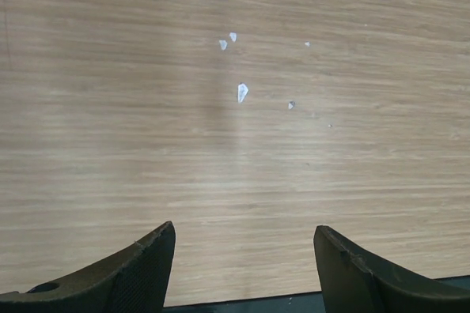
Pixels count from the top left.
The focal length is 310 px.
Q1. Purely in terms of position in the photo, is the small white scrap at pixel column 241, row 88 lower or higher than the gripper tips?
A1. Higher

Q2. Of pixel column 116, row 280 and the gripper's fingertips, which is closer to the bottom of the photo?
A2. Pixel column 116, row 280

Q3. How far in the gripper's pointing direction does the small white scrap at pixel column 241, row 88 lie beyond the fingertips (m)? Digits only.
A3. 0.16

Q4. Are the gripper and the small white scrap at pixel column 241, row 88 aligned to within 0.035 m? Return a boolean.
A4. True

